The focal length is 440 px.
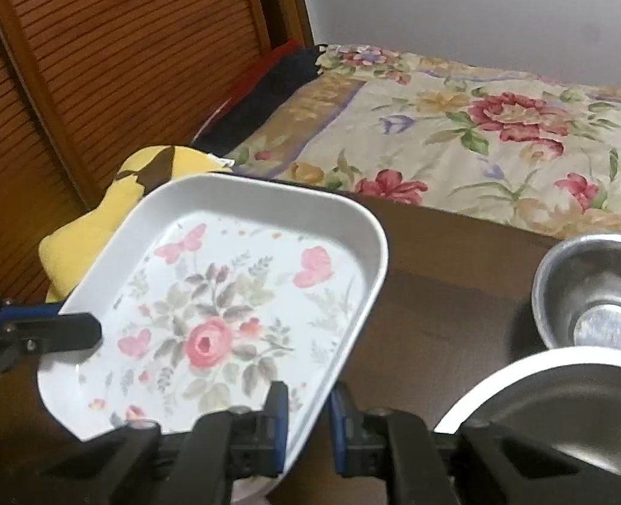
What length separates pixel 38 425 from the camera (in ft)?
0.958

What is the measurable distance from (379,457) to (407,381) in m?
0.184

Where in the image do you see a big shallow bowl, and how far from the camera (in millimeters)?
(602, 434), 185 millimeters

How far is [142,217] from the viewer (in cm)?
21.7

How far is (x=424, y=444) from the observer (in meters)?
0.081

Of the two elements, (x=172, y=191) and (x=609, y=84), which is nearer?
(x=172, y=191)

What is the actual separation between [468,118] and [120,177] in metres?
0.791

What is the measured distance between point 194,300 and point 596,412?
20.9 centimetres

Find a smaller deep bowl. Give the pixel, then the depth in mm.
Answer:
(620, 301), 253 mm

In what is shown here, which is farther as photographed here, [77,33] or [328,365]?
[77,33]

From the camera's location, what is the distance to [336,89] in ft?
3.861

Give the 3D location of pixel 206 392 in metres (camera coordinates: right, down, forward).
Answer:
(-0.041, 0.055, 0.168)

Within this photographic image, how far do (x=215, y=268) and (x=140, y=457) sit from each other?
0.134 metres

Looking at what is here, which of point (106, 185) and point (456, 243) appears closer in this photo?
point (456, 243)

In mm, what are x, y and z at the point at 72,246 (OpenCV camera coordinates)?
(-324, -13, 548)

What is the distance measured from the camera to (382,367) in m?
0.278

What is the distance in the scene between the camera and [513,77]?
1.169 m

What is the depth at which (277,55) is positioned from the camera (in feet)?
4.039

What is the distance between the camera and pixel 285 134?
1.031 meters
